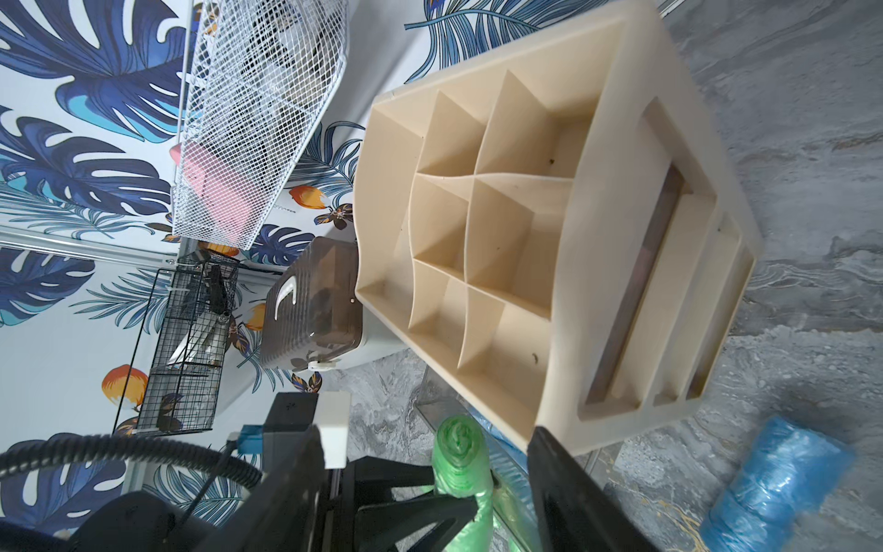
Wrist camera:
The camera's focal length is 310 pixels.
<question>What is the forward (approach-axis) distance from the jaw tips to the beige organiser at <556, 186>, in centimetres? Roughly is fine. Number only.</question>
<answer>6</answer>
<question>The gripper should point straight at the beige organiser at <556, 186>. How far must it move in each in-plane direction, in centimetres? Roughly is fine. Number only. Use signs: + is right and down.</question>
<answer>+5, -6</answer>
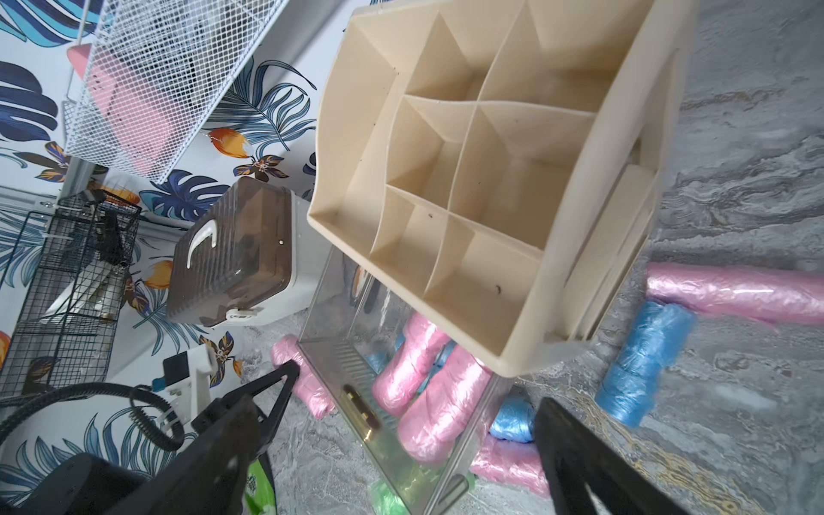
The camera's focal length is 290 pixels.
<question>What is the forward (approach-axis) distance from the jaw tips to the beige organiser at <496, 119>, in centimetres? Roughly is fine. Number only.</question>
<answer>9</answer>
<question>The gripper should point straight at the beige organiser at <496, 119>. How far must it move in each in-plane direction, in centimetres? Roughly is fine. Number only. Count right and down as positive.</question>
<answer>+5, -8</answer>
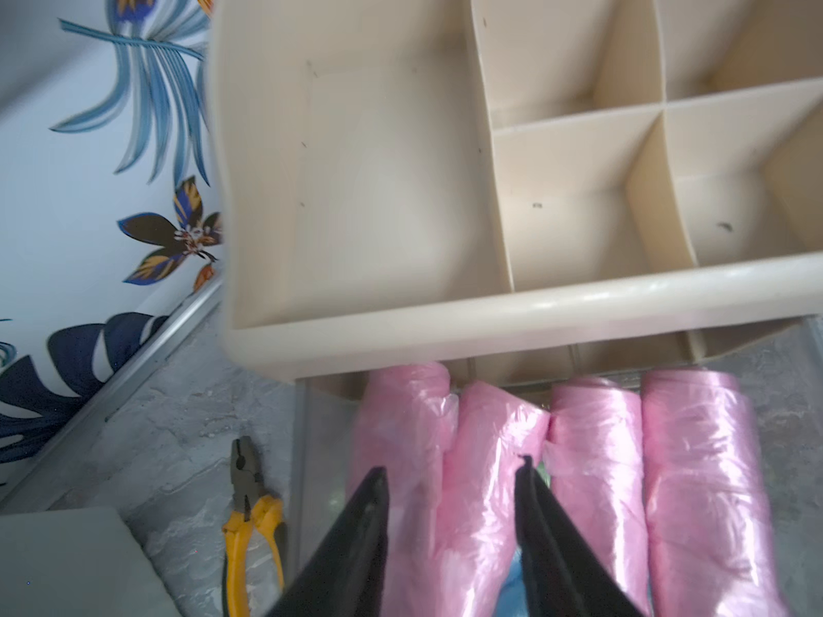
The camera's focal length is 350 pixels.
<question>What is the forward (approach-axis) distance from the jaw tips to the beige organizer at <517, 183>, in centimetres? Roughly is fine. Number only.</question>
<answer>7</answer>
<question>The gripper should point straight at the pink roll at <713, 564>. How far must it move in each in-plane direction, in centimetres? Roughly is fine. Number only. Use signs: + is right and down.</question>
<answer>+9, +4</answer>
